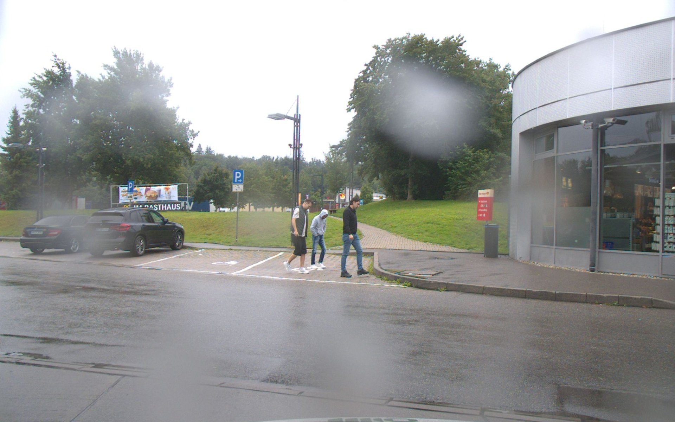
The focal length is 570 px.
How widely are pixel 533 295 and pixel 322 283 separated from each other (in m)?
4.48

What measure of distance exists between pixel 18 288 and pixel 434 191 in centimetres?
4669

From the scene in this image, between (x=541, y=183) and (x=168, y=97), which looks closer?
(x=541, y=183)

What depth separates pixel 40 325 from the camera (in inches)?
299

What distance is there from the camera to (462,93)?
4188cm

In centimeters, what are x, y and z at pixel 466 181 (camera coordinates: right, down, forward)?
(891, -182, 4104)

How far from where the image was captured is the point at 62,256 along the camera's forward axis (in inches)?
827

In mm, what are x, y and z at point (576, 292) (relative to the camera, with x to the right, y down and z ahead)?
(4084, 1421, 9928)

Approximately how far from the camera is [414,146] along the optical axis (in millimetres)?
44266

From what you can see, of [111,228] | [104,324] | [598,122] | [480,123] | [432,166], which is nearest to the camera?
[104,324]

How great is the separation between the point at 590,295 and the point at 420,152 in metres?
41.2

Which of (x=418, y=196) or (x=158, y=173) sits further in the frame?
(x=158, y=173)

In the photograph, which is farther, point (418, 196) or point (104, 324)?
point (418, 196)

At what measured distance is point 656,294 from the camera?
31.9ft

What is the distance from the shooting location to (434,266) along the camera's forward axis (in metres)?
14.2

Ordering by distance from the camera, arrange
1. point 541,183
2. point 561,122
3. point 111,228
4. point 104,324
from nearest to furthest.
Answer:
point 104,324
point 561,122
point 541,183
point 111,228

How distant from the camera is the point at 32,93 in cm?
5409

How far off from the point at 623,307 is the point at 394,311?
3852mm

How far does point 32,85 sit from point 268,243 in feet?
140

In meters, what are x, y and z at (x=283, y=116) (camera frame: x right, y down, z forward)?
(-2.29, -3.33, 21.87)

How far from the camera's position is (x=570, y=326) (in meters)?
7.79

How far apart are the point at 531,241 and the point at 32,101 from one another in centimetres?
5179

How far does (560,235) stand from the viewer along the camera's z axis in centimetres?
1546
